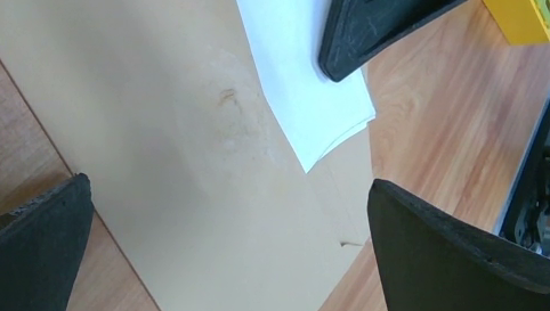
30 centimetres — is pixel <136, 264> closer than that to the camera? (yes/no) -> Yes
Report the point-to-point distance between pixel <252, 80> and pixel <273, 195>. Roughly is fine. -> The vector from pixel <252, 80> to pixel <273, 195> has a length of 5 centimetres.
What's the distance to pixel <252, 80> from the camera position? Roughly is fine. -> Seen from the camera, pixel <252, 80> lies at a depth of 20 centimetres.
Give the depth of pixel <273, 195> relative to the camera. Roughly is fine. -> From the viewpoint of this photo, pixel <273, 195> is 22 centimetres away.
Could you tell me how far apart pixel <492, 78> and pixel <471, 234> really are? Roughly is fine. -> From pixel <492, 78> to pixel <471, 234> it is 35 centimetres.
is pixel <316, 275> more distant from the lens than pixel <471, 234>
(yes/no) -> Yes
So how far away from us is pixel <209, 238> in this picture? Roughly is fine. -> From where the picture was taken, pixel <209, 238> is about 19 centimetres away.
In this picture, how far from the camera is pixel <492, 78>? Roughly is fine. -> Relative to the camera, pixel <492, 78> sits at a depth of 42 centimetres.
